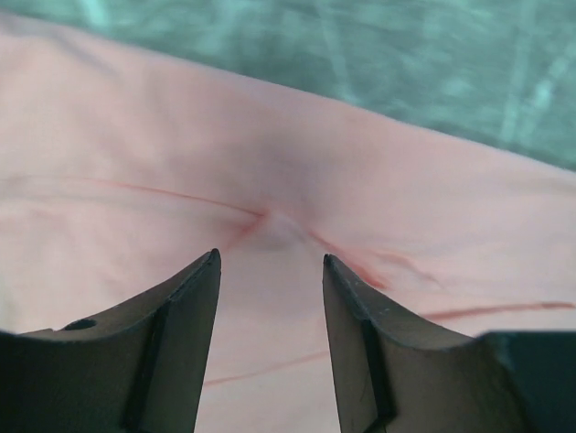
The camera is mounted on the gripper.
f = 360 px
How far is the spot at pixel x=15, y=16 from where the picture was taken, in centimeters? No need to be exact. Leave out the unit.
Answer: 15
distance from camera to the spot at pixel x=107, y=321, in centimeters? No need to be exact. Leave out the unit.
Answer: 8
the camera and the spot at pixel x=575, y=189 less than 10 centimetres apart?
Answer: no
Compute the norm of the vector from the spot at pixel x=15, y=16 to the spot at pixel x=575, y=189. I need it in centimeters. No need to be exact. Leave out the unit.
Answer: 38
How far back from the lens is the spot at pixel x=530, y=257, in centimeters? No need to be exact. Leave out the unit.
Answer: 29
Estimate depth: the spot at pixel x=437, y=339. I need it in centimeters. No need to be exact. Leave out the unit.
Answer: 7
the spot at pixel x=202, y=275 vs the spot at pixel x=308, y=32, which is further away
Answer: spot at pixel x=308, y=32
